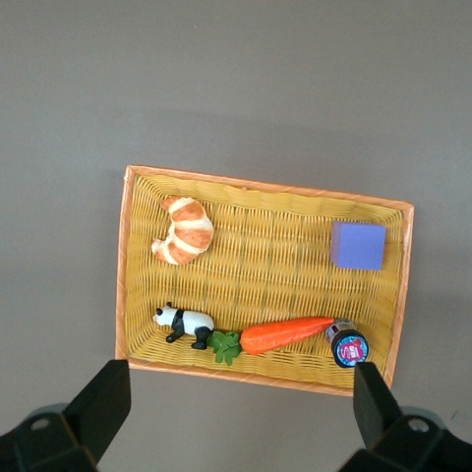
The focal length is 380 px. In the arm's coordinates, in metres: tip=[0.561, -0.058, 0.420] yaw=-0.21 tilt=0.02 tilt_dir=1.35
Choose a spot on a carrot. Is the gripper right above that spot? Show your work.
Carrot: pixel (259, 338)
Going straight down, the gripper lands at: (259, 262)
Gap right in the picture ~ -0.003 m
Gap up in the picture ~ -0.110 m
Picture right, in the arm's axes = (cos(yaw), sin(yaw)) = (cos(-0.21), sin(-0.21)) = (0.978, -0.208)
Picture up, in the arm's axes = (-sin(yaw), cos(yaw)) = (0.208, 0.978)
Move = gap right * picture right + gap up * picture up = -0.003 * (0.978, -0.208) + (-0.110) * (0.208, 0.978) = (-0.026, -0.107) m
Target = tip + move = (0.561, -0.058) + (-0.026, -0.107) = (0.535, -0.165) m
Length of the move = sqrt((-0.026)**2 + (-0.107)**2) = 0.110 m
Lined up (within 0.02 m)? 0.110 >= 0.02, so no
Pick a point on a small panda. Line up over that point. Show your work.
Small panda: pixel (194, 324)
Going straight down, the gripper lands at: (259, 262)
Gap right in the picture ~ -0.098 m
Gap up in the picture ~ -0.086 m
Picture right, in the arm's axes = (cos(yaw), sin(yaw)) = (cos(-0.21), sin(-0.21)) = (0.978, -0.208)
Picture up, in the arm's axes = (-sin(yaw), cos(yaw)) = (0.208, 0.978)
Move = gap right * picture right + gap up * picture up = -0.098 * (0.978, -0.208) + (-0.086) * (0.208, 0.978) = (-0.114, -0.064) m
Target = tip + move = (0.561, -0.058) + (-0.114, -0.064) = (0.447, -0.122) m
Length of the move = sqrt((-0.114)**2 + (-0.064)**2) = 0.131 m
Lined up already (within 0.02 m)? 0.131 >= 0.02, so no
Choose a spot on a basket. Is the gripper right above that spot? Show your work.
Basket: pixel (265, 269)
Going straight down, the gripper lands at: (259, 262)
Gap right in the picture ~ 0.010 m
Gap up in the picture ~ -0.012 m
Picture right, in the arm's axes = (cos(yaw), sin(yaw)) = (cos(-0.21), sin(-0.21)) = (0.978, -0.208)
Picture up, in the arm's axes = (-sin(yaw), cos(yaw)) = (0.208, 0.978)
Move = gap right * picture right + gap up * picture up = 0.010 * (0.978, -0.208) + (-0.012) * (0.208, 0.978) = (0.007, -0.014) m
Target = tip + move = (0.561, -0.058) + (0.007, -0.014) = (0.568, -0.072) m
Length of the move = sqrt(0.007**2 + (-0.014)**2) = 0.016 m
Lined up (within 0.02 m)? 0.016 < 0.02, so yes
